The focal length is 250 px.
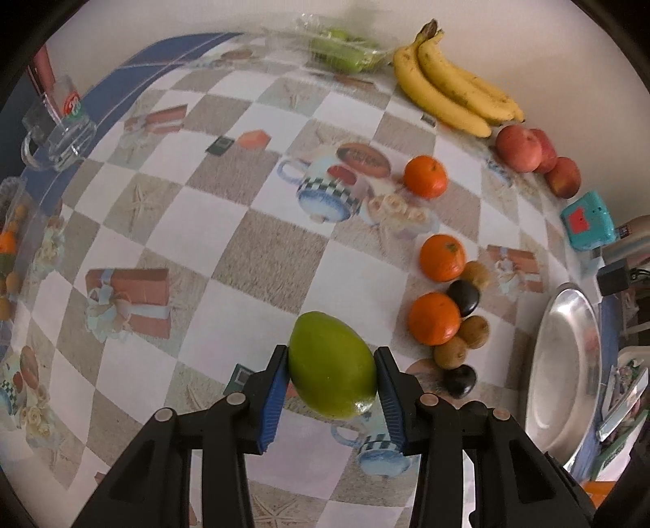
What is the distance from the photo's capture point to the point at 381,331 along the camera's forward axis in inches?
6.63

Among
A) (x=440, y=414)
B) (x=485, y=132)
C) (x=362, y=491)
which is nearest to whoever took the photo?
(x=440, y=414)

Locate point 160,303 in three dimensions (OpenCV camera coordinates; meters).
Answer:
(-0.118, 0.012, 0.145)

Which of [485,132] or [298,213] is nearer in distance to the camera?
[298,213]

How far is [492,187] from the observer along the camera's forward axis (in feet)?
0.757

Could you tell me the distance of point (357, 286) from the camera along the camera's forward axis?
0.174 m

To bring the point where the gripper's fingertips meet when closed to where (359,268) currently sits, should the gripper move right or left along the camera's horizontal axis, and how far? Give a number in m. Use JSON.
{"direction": "right", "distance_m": 0.022}

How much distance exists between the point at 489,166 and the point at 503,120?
84 millimetres

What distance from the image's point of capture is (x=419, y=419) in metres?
0.068

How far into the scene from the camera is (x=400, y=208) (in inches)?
7.76

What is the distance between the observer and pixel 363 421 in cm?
14.9

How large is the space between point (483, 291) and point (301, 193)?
0.178m

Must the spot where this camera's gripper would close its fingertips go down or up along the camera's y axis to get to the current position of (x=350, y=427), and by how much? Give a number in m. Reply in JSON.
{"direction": "down", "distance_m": 0.060}

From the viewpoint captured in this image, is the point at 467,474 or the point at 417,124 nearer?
the point at 467,474

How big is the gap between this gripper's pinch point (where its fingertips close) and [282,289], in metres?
0.055

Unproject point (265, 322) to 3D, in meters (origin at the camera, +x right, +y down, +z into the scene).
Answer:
(-0.041, 0.023, 0.156)

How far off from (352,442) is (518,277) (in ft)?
0.736

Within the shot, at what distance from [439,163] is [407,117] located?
0.105 meters

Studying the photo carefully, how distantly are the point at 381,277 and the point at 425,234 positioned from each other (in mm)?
59

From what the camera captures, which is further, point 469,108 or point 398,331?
point 469,108

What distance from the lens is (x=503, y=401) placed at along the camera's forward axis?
0.171 m

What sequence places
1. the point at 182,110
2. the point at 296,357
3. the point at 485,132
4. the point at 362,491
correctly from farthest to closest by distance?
the point at 485,132, the point at 182,110, the point at 362,491, the point at 296,357

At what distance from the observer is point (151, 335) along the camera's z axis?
0.454 feet

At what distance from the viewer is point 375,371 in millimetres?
104

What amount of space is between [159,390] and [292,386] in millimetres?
95

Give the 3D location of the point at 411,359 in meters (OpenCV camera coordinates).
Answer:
(0.059, 0.053, 0.167)

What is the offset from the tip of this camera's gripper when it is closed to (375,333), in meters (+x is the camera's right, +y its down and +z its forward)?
(0.032, -0.002, 0.037)
